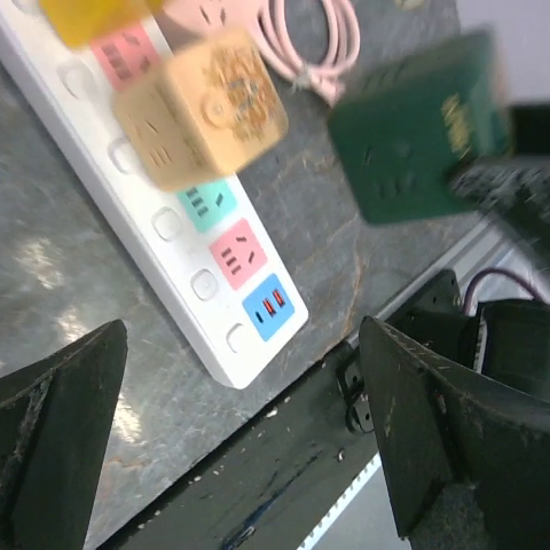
<question>If the image were flipped vertically, which would be further left, the dark green cube plug or the beige cube at (203, 114)?</question>
<answer>the beige cube</answer>
<question>After giving the photo a quarter turn to the left, is the gripper below or above the dark green cube plug?</question>
<answer>below</answer>
